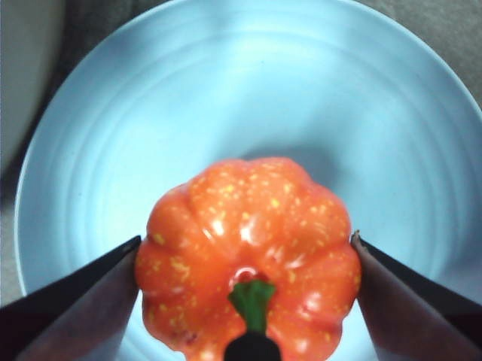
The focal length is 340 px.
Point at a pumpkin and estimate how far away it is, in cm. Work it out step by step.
Pixel: (248, 219)
Endpoints: (136, 259), (358, 259)
Apparent span = 358 - 136 = 222 px
Real span ≈ 7.2 cm
Depth = focal length * real span / apparent span = 340 * 7.2 / 222 = 11.0 cm
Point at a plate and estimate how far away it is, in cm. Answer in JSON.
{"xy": [248, 74], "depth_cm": 16.3}
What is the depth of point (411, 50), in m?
0.14
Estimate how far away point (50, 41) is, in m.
0.14
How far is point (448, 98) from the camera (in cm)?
13.9
